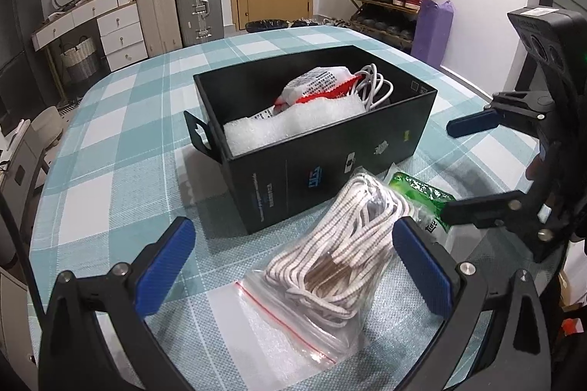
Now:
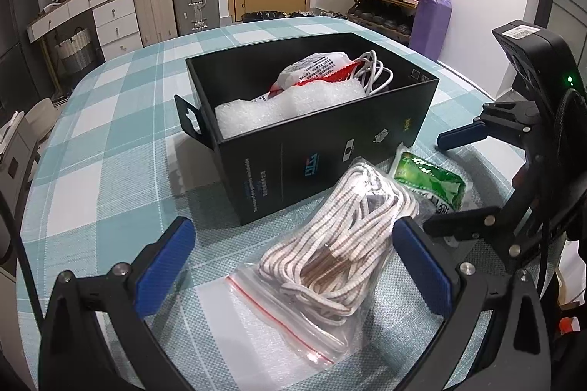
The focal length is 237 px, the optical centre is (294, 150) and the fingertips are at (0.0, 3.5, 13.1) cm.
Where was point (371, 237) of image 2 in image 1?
[370, 245]
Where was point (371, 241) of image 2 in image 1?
[371, 248]
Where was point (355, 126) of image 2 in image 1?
[356, 139]
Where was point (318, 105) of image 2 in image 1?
[320, 122]
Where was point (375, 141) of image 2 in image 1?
[375, 153]
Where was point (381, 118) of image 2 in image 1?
[381, 130]
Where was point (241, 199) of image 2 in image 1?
[249, 210]
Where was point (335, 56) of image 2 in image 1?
[337, 71]
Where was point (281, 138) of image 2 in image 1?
[286, 153]
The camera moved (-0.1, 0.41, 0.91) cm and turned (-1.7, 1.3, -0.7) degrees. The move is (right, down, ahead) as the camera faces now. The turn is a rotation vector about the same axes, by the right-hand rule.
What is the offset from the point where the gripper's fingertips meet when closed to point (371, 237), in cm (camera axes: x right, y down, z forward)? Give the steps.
Match in image 1: (370, 245)
Lens distortion: too large to triangulate
Estimated depth ≈ 11.5 cm
Right of the camera ≈ 4.1 cm
Down from the camera ≈ 4.7 cm
Offset = (right, down, depth) - fingertips = (4.1, 4.7, 11.5) - (0.0, 3.5, 13.1) = (4.1, 1.2, -1.6) cm
Would closing now pinch that exact spot? maybe
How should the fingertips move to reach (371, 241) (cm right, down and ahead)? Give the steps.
Match in image 1: (371, 248)
Lens distortion: too large to triangulate
Estimated depth ≈ 11.4 cm
Right of the camera ≈ 4.1 cm
Down from the camera ≈ 4.8 cm
Offset = (right, down, depth) - fingertips = (4.1, 4.8, 11.4) - (0.0, 3.5, 13.1) = (4.1, 1.3, -1.7) cm
Would closing now pinch that exact spot? maybe
